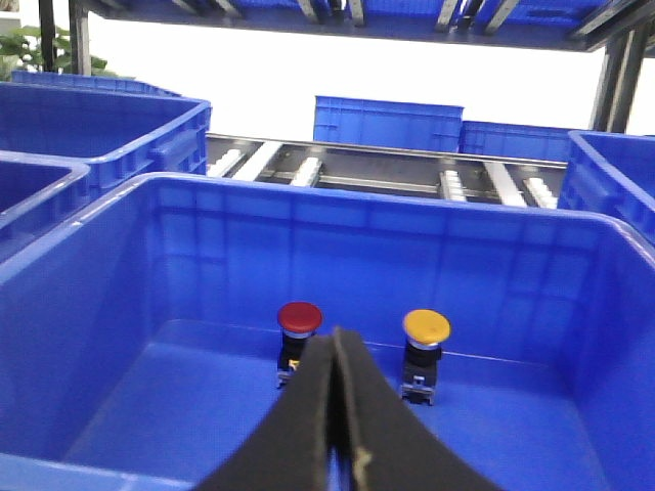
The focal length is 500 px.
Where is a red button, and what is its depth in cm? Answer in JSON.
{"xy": [301, 317], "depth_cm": 41.4}
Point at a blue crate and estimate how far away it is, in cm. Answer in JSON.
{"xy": [379, 123], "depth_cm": 131.6}
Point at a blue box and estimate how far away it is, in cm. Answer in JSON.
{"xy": [610, 173], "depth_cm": 53.7}
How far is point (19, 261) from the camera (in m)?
0.307
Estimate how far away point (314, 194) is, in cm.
43.7
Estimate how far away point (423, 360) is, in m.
0.407
